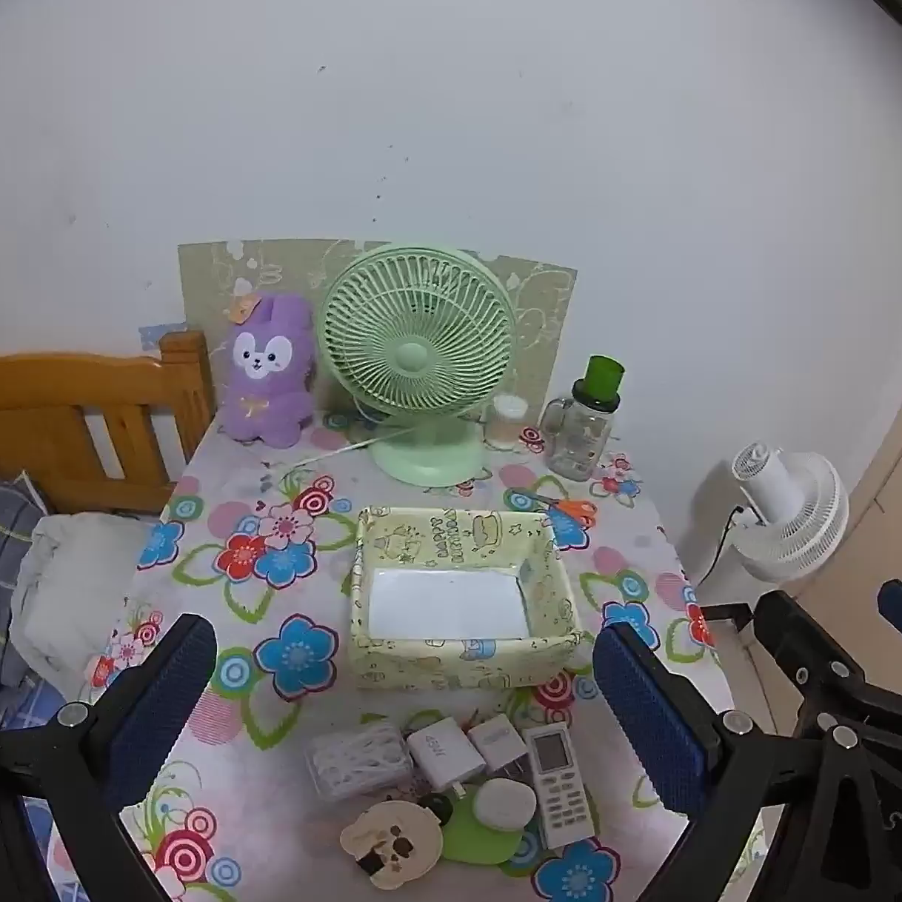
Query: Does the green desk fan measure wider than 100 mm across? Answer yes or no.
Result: yes
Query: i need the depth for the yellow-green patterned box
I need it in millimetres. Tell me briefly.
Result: Looks like 466 mm.
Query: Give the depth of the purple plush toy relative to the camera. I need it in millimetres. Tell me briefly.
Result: Looks like 615 mm.
